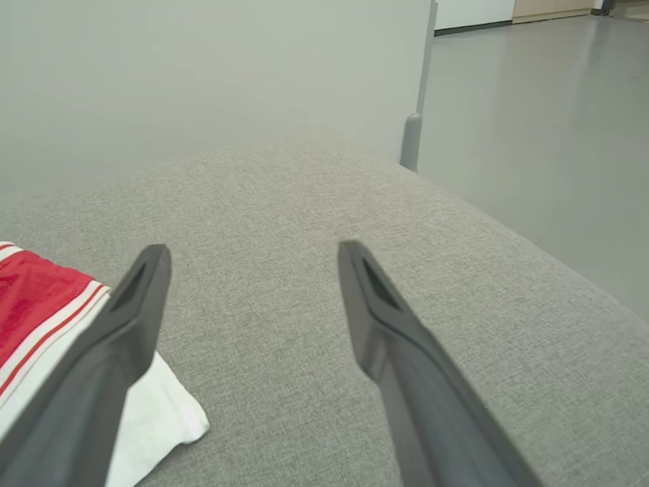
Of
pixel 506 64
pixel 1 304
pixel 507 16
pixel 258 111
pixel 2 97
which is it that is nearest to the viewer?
pixel 1 304

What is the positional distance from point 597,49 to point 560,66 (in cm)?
53.4

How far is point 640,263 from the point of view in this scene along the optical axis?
128.1 cm

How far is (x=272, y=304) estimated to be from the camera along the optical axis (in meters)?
0.283

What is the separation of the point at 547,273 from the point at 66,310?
0.341m

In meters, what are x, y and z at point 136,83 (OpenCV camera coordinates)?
(-0.327, -0.284, 0.684)

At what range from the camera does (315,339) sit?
265 mm

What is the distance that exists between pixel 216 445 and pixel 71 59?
67.7 cm

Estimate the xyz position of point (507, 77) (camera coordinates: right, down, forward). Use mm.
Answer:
(1046, -970, 2635)

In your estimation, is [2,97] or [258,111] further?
[258,111]

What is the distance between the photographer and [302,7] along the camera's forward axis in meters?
0.763

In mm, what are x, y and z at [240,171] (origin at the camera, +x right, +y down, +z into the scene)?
(-93, -80, 456)

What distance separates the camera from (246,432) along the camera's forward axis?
21.5 centimetres

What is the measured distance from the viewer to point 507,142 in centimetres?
194.5

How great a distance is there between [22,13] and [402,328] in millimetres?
760

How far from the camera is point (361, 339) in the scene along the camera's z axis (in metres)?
0.092

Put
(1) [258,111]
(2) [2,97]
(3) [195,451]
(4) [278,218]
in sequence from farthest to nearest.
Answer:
1. (1) [258,111]
2. (2) [2,97]
3. (4) [278,218]
4. (3) [195,451]

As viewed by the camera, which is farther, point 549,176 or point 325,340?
point 549,176

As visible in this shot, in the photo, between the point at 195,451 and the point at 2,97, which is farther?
the point at 2,97

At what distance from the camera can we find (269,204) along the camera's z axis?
39.1 centimetres

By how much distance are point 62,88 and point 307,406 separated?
681mm

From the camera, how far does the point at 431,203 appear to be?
1.381 feet

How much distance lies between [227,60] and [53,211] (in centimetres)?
49.6
